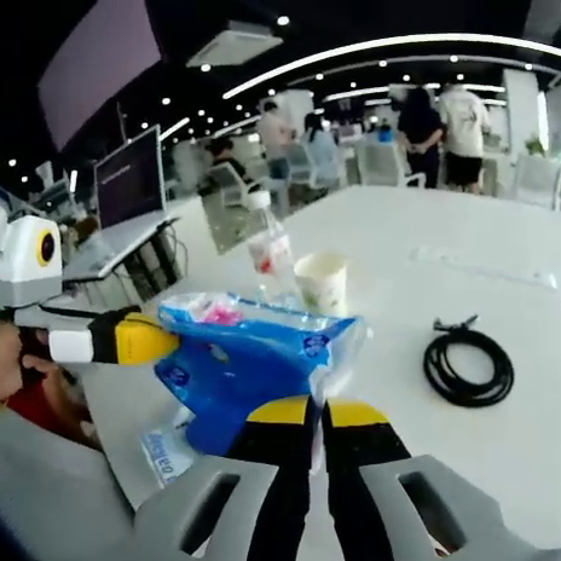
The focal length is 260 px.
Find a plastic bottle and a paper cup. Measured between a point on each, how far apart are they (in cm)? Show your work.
Plastic bottle: at (270, 242), depth ≈ 33.9 cm
Paper cup: at (321, 301), depth ≈ 32.2 cm
Gap across the image ≈ 10.4 cm
Depth gap = 33.9 - 32.2 = 1.7 cm
Straight-line distance = √(gap across the image² + depth gap²) = √(10.4² + 1.7²) = 10.5 cm
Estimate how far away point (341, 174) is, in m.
2.875
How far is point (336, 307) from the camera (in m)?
0.334
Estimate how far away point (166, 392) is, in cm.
27.1
